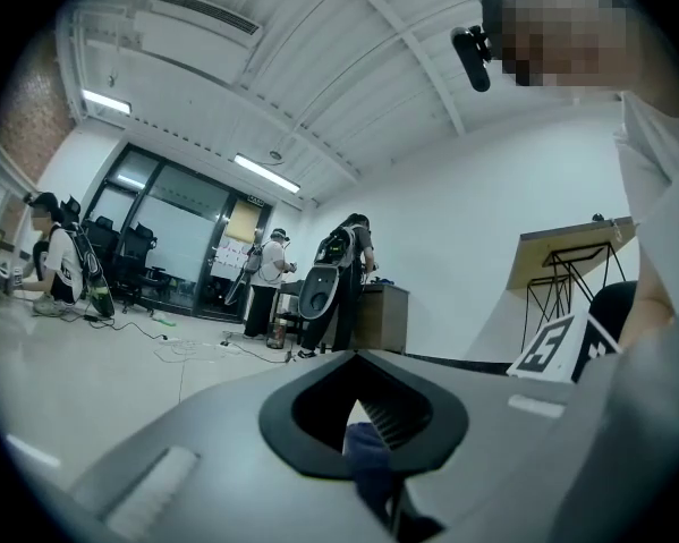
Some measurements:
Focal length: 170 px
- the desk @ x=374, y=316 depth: 136.9 cm
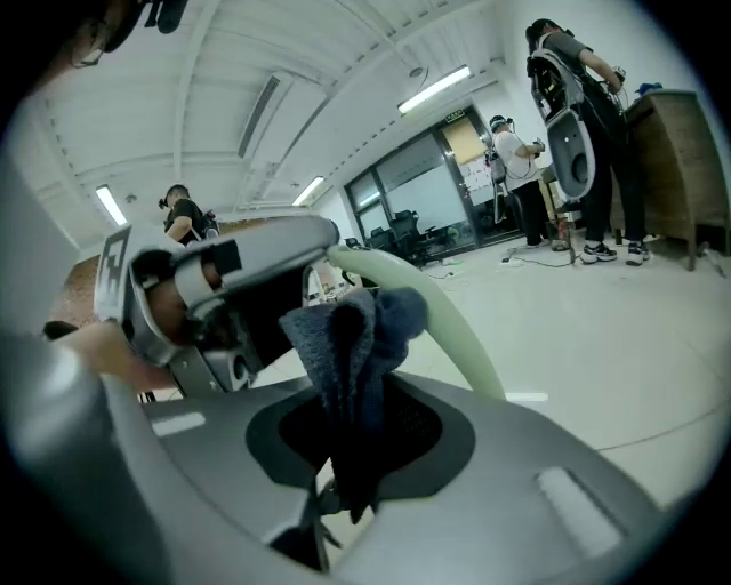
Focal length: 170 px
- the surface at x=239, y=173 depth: 236.5 cm
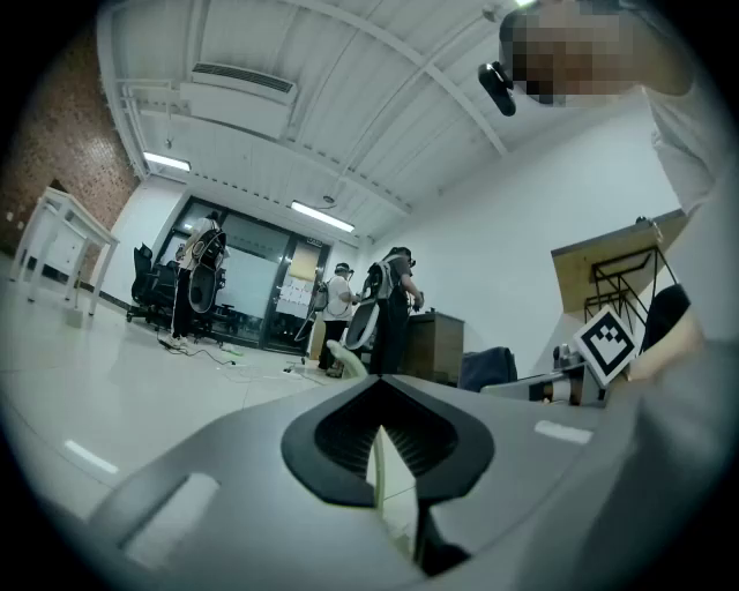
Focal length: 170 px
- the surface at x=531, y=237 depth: 120.8 cm
